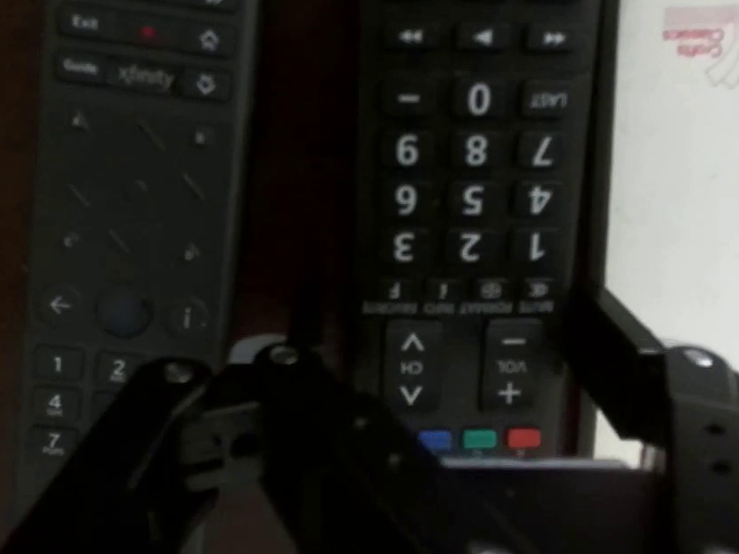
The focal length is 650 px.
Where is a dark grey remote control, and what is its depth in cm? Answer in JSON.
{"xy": [133, 144], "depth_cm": 13.8}
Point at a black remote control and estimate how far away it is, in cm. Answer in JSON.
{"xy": [480, 127], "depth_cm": 13.6}
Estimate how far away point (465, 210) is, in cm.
13.9
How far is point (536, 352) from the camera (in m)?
0.149
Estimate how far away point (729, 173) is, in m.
0.160
